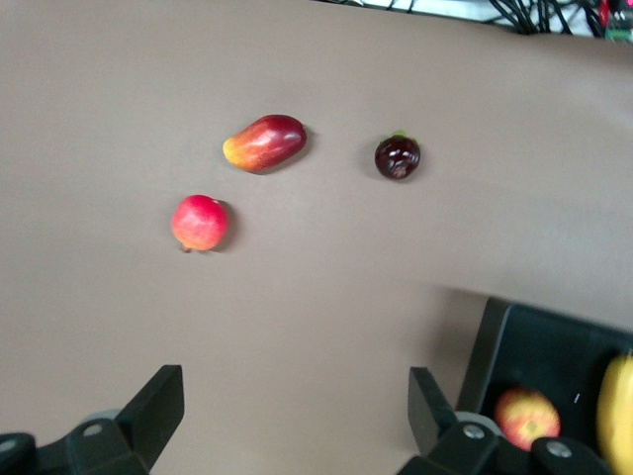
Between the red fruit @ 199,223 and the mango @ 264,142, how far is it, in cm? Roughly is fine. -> 14 cm
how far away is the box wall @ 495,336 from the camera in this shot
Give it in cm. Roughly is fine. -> 46 cm
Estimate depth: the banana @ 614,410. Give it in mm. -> 488 mm
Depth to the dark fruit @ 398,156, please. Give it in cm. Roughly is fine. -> 50 cm
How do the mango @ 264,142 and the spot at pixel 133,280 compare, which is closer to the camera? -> The mango @ 264,142
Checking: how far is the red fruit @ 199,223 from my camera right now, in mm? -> 524 mm
